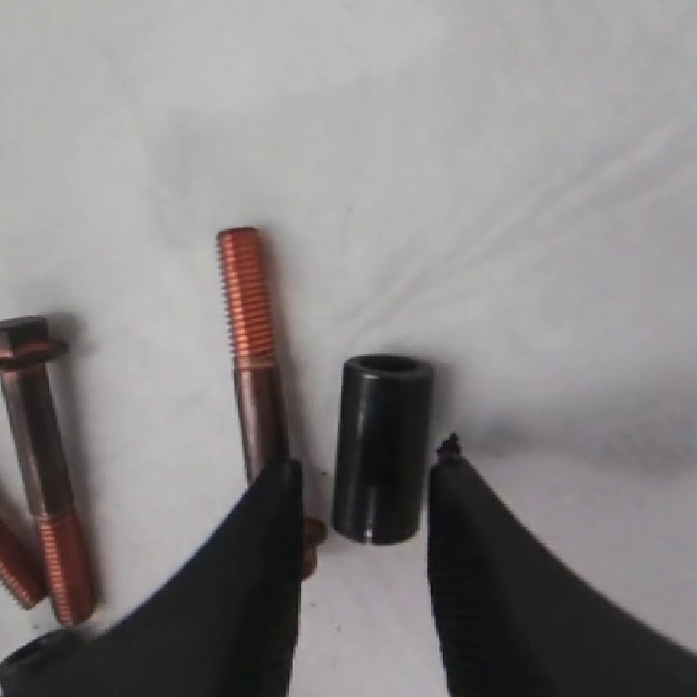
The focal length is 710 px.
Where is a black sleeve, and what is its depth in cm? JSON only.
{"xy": [382, 434], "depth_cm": 13.7}
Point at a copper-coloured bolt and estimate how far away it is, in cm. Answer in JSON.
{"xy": [251, 349], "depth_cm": 14.9}
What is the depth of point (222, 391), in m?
0.16
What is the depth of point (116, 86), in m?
0.17
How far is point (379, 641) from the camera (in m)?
0.16
